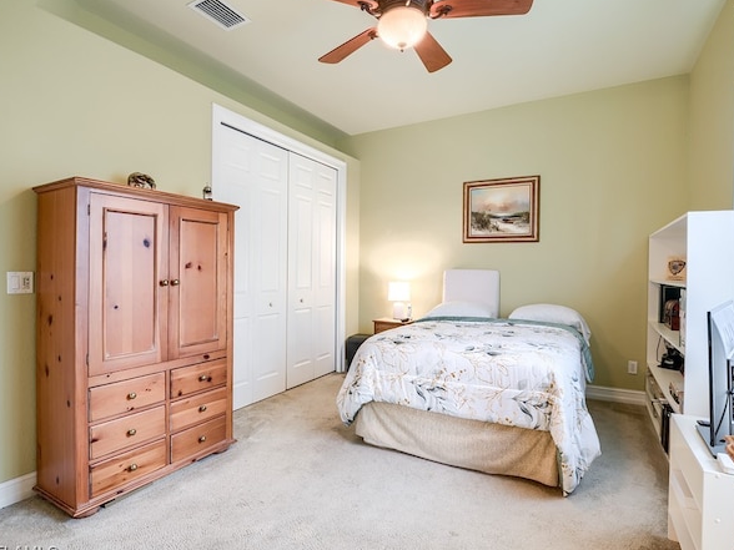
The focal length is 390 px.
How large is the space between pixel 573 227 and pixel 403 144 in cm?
214

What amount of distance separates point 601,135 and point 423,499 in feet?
11.9

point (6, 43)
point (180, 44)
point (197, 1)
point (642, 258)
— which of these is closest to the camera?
point (6, 43)

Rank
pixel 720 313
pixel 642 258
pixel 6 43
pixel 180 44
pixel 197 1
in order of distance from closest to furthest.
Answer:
pixel 720 313, pixel 6 43, pixel 197 1, pixel 180 44, pixel 642 258

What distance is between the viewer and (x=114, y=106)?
245 cm

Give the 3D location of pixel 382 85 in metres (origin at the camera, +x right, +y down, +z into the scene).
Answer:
(0.14, -1.78, 3.67)

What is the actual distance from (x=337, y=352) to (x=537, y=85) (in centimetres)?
350

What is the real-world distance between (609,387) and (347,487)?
2.89 meters

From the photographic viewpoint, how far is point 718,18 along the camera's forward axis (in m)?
2.67

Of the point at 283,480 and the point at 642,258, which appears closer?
the point at 283,480

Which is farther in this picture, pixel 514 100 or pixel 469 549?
pixel 514 100

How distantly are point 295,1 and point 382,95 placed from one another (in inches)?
60.5

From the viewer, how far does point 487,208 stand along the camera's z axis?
431cm

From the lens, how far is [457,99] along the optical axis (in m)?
4.00

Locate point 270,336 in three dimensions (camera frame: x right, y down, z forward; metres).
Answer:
(-0.92, 0.58, 3.71)

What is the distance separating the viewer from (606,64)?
3.30m

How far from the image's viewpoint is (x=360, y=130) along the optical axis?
494 centimetres

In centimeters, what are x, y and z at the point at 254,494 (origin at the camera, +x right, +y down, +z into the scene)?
(-61, 118, 212)

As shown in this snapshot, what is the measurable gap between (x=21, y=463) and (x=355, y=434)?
1931 mm

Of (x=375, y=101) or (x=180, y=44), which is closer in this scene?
(x=180, y=44)

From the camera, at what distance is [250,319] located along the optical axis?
3476 millimetres

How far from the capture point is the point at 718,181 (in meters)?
2.67

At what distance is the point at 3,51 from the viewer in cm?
197
